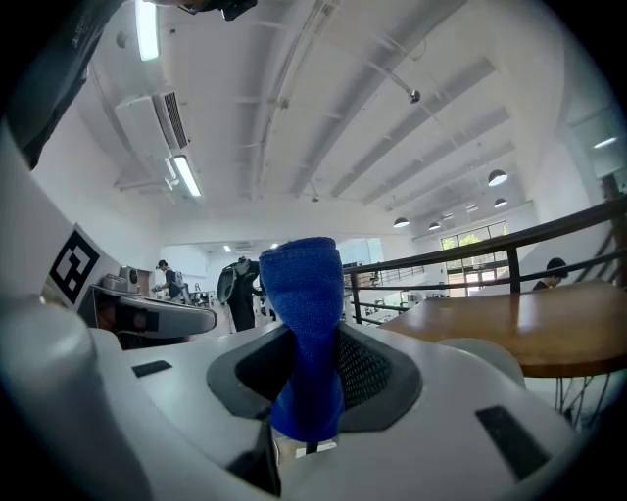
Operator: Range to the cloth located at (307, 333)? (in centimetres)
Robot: 9 centimetres
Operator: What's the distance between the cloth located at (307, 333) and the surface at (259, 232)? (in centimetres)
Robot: 442 centimetres
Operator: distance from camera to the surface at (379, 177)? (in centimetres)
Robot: 426 centimetres
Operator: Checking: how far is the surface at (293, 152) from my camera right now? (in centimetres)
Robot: 295 centimetres
